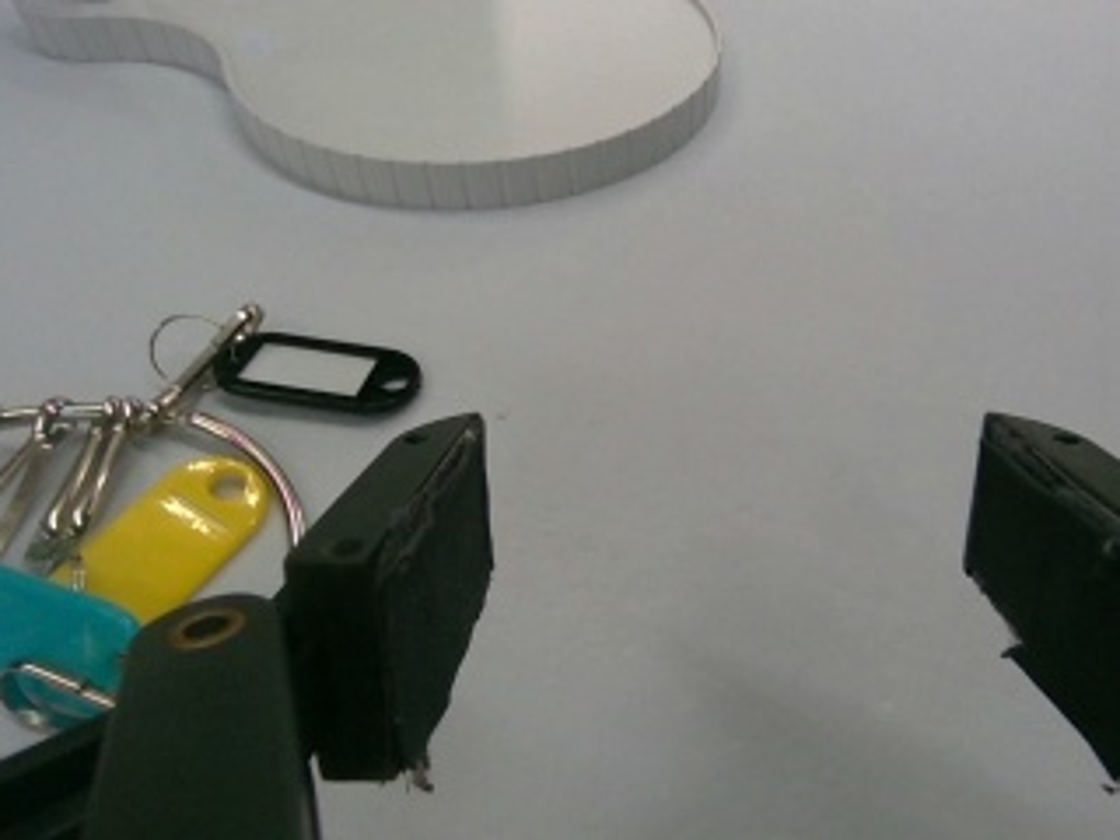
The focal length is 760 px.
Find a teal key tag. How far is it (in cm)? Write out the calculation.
Pixel: (8, 621)
Edge pixels: (5, 675), (39, 579)
Size in pixels = √((39 - 5)² + (675 - 579)²) = 102 px
Actual size ≈ 1.6 cm
Depth = focal length · actual size / size in pixels = 760 · 1.6 / 102 = 11.9 cm
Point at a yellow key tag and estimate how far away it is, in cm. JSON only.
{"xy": [155, 551], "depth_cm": 14.4}
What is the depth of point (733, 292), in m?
0.204
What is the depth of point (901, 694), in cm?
13.8
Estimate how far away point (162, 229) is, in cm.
21.3
